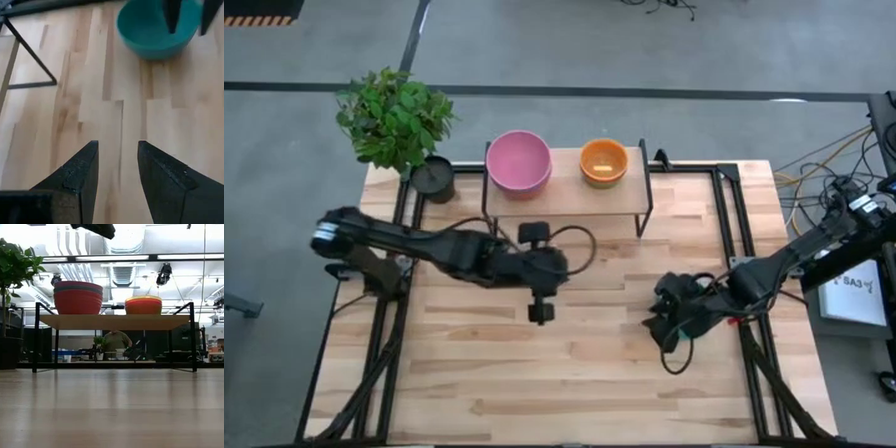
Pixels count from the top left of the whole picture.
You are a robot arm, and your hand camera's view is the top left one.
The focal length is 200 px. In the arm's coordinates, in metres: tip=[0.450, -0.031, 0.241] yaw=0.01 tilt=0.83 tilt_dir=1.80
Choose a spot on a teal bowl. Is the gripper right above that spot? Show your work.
Teal bowl: at (154, 28)
Where the gripper would land: (143, 191)
Error right in the image ≈ 0.056 m
Error up in the image ≈ 0.321 m
Image right, in the arm's axes = (cos(yaw), sin(yaw)) = (cos(0.01), sin(0.01)) = (1.000, 0.010)
Image up, in the arm's axes = (-sin(yaw), cos(yaw)) = (-0.010, 1.000)
Move = error right × image right + error up × image up = 0.056 × (1.000, 0.010) + 0.321 × (-0.010, 1.000) = (0.053, 0.322) m
Goal = tip + move = (0.450, -0.031) + (0.053, 0.322) = (0.503, 0.291) m
Length of the move = √(0.053² + 0.322²) = 0.326 m
Lined up (within 0.02 m)? 0.326 ≥ 0.02, so no
